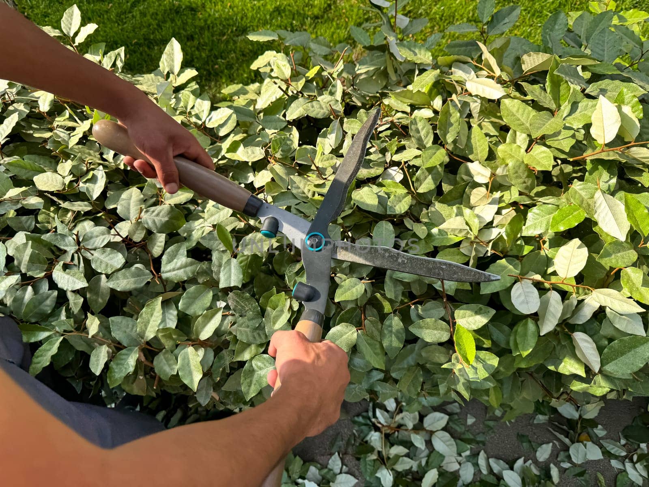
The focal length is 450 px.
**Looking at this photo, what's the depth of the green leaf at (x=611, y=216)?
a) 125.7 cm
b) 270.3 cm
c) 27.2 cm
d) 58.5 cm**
d

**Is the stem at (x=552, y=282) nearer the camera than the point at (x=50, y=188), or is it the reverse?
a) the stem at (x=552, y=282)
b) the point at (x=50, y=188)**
a

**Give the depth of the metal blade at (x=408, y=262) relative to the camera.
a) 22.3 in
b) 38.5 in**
a

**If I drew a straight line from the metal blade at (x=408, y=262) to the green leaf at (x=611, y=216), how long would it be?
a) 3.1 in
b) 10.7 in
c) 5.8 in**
b

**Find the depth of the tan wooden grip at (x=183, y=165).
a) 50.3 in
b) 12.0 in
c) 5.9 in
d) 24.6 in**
d

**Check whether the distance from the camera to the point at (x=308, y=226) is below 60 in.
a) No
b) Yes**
b

